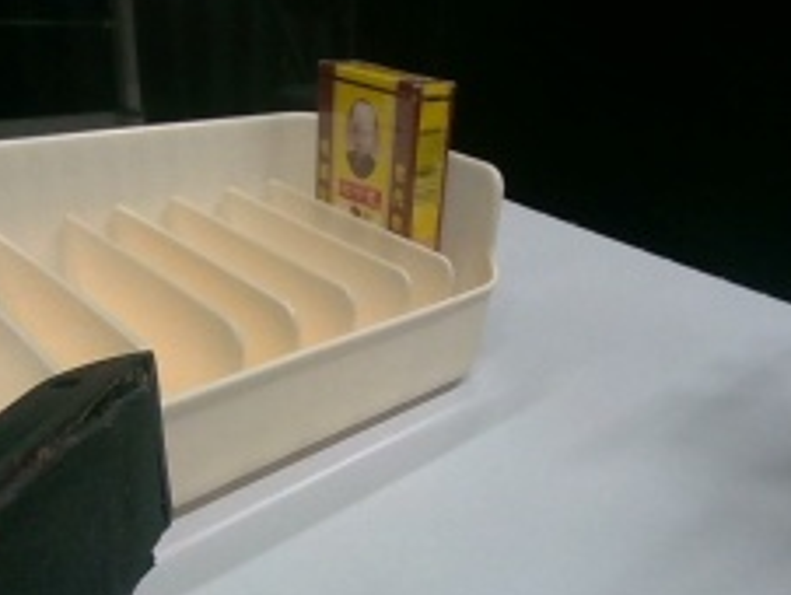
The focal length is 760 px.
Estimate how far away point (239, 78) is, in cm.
237.1
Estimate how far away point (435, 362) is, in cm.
31.8
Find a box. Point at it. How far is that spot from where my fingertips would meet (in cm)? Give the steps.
Where the fingertips would meet: pixel (509, 415), depth ≈ 11.4 cm
Box: pixel (386, 110), depth ≈ 31.1 cm
Ahead = object depth − fingertip depth = 31.1 − 11.4 = 19.7 cm
Right of the fingertips ≈ -3.3 cm
Down from the fingertips ≈ -11.2 cm
Straight-line distance = √(ahead² + right² + down²) = √(19.7² + (-3.3)² + (-11.2)²) = 22.9 cm
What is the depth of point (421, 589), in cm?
23.7
